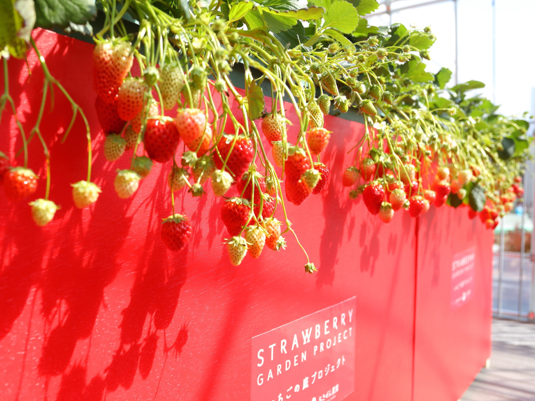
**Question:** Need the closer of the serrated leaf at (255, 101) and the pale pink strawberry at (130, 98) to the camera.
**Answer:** the pale pink strawberry

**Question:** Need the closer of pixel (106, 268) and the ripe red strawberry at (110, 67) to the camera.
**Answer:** the ripe red strawberry at (110, 67)

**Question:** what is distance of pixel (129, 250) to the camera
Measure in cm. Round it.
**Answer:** about 54cm

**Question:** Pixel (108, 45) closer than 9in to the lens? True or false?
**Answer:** false

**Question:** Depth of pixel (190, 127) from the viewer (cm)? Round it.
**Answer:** about 39cm

